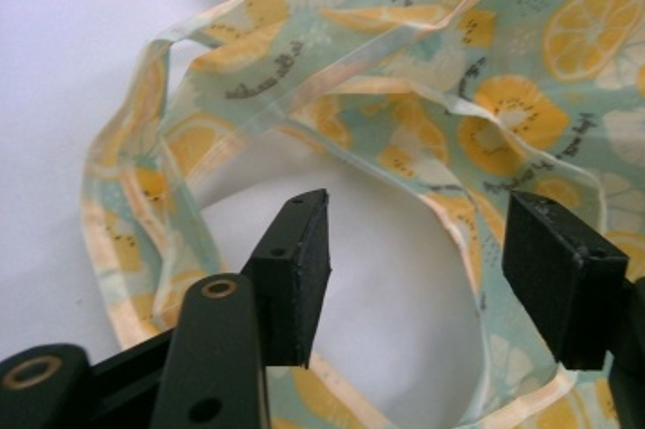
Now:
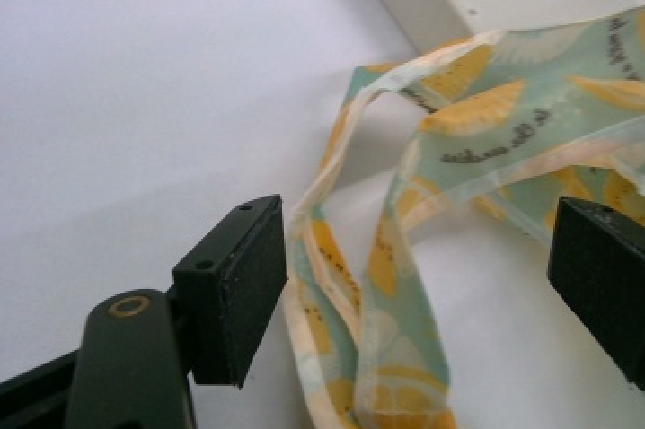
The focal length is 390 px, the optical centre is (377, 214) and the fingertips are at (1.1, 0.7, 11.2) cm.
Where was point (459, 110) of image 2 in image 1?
[226, 49]
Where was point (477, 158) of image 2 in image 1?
[253, 92]
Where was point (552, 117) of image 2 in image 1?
[306, 46]
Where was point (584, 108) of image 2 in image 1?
[334, 36]
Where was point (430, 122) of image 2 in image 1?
[201, 63]
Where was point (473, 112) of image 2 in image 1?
[238, 49]
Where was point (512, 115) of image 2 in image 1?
[272, 48]
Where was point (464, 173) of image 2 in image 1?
[249, 107]
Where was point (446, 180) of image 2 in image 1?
[237, 116]
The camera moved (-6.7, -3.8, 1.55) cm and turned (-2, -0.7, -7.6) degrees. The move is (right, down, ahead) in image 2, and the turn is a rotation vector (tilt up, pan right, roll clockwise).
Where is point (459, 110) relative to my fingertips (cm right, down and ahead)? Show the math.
Match in image 1: (226, 49)
Lens distortion: small
Corrected for the turn = (226, 49) rotated by (2, 0.7, 7.6) degrees = (253, 15)
Disparity in x = 253 - 459 = -206 px
Pixels from centre = 253 - 377 = -124 px
Depth = (focal length * move right - pixels from centre * move ahead) / disparity = (390 * (-6.7) - (-124) * 1.55) / (-206) = (-2613 - (-192.2)) / (-206) = -2420.8 / (-206) = 11.8 cm
Right of the camera = (x - centre x) * depth / focal length = (459 - 377) * 11.8 / 390 = 2.5 cm
Down from the camera = (y - centre y) * depth / focal length = (110 - 214) * 11.8 / 390 = -3.1 cm
From the fingertips = (right, down, depth) - fingertips = (2.5, -3.1, 11.8) - (1.1, 0.7, 11.2) = (1.4, -3.8, 0.6) cm
Would the fingertips close on that exact spot? no
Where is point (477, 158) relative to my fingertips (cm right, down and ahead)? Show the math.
Match in image 1: (253, 92)
Lens distortion: small
Corrected for the turn = (253, 92) rotated by (2, 0.7, 7.6) degrees = (275, 62)
Disparity in x = 275 - 477 = -202 px
Pixels from centre = 275 - 377 = -102 px
Depth = (focal length * move right - pixels from centre * move ahead) / disparity = (390 * (-6.7) - (-102) * 1.55) / (-202) = (-2613 - (-158.1)) / (-202) = -2454.9 / (-202) = 12.2 cm
Right of the camera = (x - centre x) * depth / focal length = (477 - 377) * 12.2 / 390 = 3.1 cm
Down from the camera = (y - centre y) * depth / focal length = (158 - 214) * 12.2 / 390 = -1.8 cm
From the fingertips = (right, down, depth) - fingertips = (3.1, -1.8, 12.2) - (1.1, 0.7, 11.2) = (2.0, -2.5, 1.0) cm
Would the fingertips close on that exact spot? no
